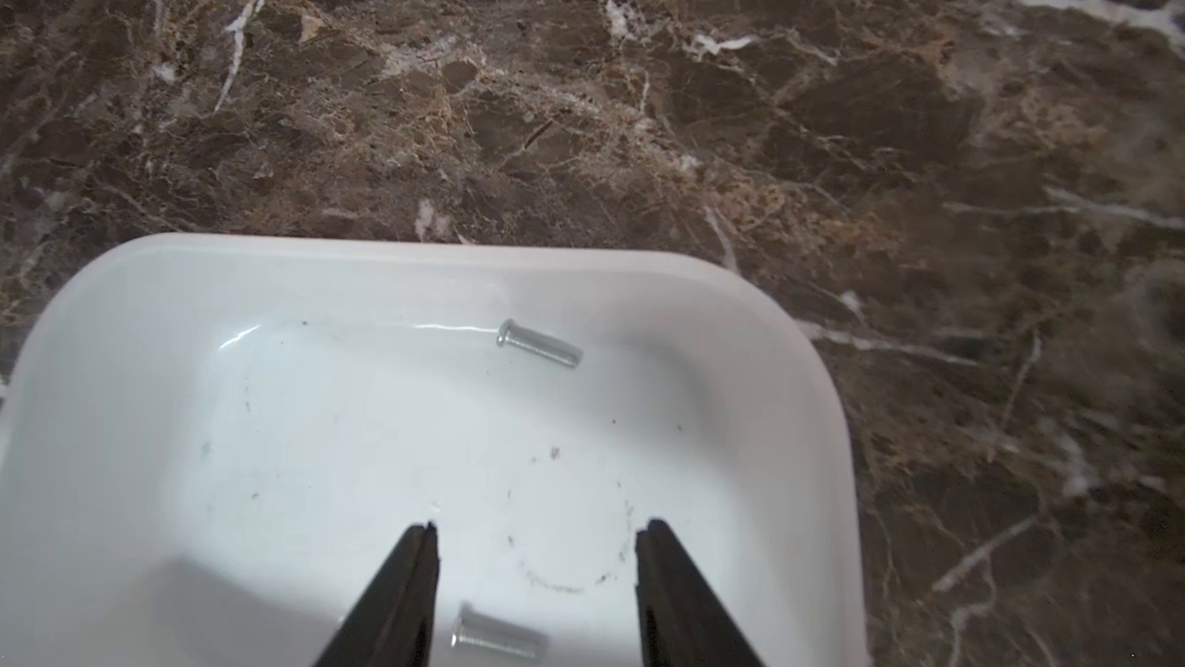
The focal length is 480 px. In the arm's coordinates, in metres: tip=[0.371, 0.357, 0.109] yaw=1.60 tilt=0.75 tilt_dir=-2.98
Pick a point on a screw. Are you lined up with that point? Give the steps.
Screw: pixel (518, 336)
Going straight down, the gripper lands at: (562, 491)
Gap right in the picture ≈ -0.017 m
Gap up in the picture ≈ 0.056 m
Picture right, in the arm's axes = (cos(yaw), sin(yaw)) = (cos(1.60), sin(1.60)) = (-0.029, 1.000)
Picture up, in the arm's axes = (-sin(yaw), cos(yaw)) = (-1.000, -0.029)
Move = gap right × picture right + gap up × picture up = -0.017 × (-0.029, 1.000) + 0.056 × (-1.000, -0.029) = (-0.056, -0.019) m
New position = tip + move = (0.371, 0.357) + (-0.056, -0.019) = (0.315, 0.338) m
Distance to move = √((-0.056)² + (-0.019)²) = 0.059 m
Lined up (within 0.02 m)? 0.059 ≥ 0.02, so no
